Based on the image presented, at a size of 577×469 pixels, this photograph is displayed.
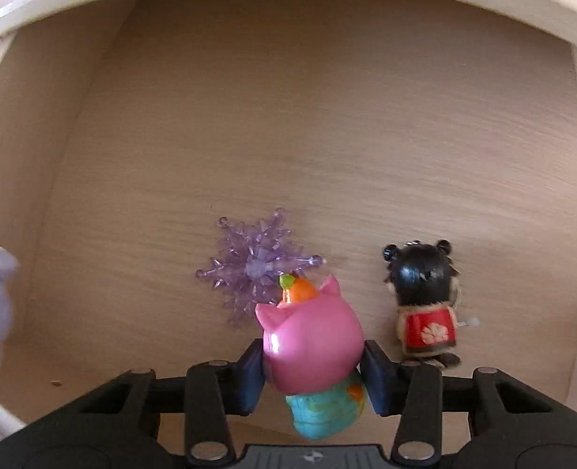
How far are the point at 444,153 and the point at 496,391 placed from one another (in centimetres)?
15.2

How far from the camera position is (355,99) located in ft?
0.645

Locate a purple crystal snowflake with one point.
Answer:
(254, 265)

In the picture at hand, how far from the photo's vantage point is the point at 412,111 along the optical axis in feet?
0.630

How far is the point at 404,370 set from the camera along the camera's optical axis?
0.291ft

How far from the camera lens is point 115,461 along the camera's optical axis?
0.048 metres

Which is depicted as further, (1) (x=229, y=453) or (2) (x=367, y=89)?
(2) (x=367, y=89)

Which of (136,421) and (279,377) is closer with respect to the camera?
(136,421)

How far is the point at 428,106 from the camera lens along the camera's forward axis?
192mm

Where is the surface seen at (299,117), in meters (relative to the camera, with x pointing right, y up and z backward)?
(0.006, 0.069, -0.197)

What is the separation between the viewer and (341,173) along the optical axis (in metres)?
0.189

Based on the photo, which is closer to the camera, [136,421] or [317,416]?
[136,421]

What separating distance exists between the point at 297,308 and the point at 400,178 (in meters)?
0.109

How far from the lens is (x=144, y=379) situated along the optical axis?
3.13 inches

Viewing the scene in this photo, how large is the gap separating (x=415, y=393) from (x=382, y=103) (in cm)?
17.0

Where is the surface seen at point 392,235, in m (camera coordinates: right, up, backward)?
(0.055, 0.000, -0.180)

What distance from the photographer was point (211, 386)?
3.08 inches

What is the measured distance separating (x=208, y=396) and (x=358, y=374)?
0.196 ft

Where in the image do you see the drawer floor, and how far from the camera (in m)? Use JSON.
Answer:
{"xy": [308, 135], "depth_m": 0.195}
